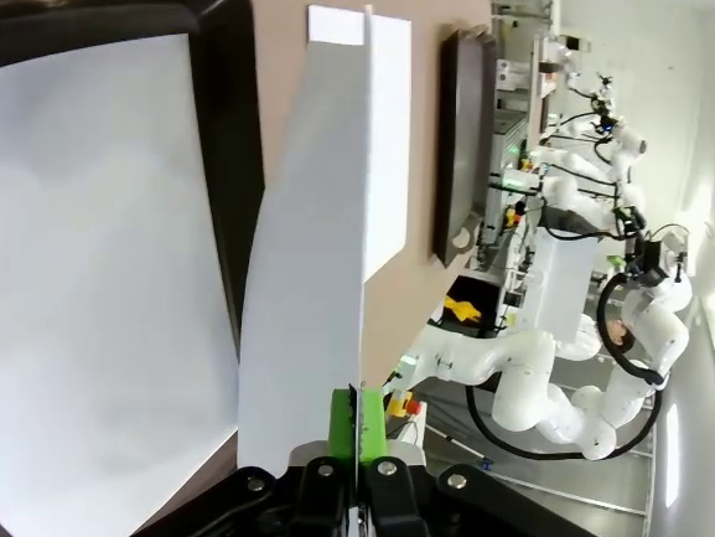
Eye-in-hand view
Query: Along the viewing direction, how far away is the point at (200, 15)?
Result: approx. 21.2 cm
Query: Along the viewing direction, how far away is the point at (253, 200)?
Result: approx. 27.7 cm
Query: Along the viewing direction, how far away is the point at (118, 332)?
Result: approx. 22.3 cm
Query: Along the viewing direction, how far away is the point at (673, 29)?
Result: approx. 376.9 cm
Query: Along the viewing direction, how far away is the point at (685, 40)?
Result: approx. 375.5 cm
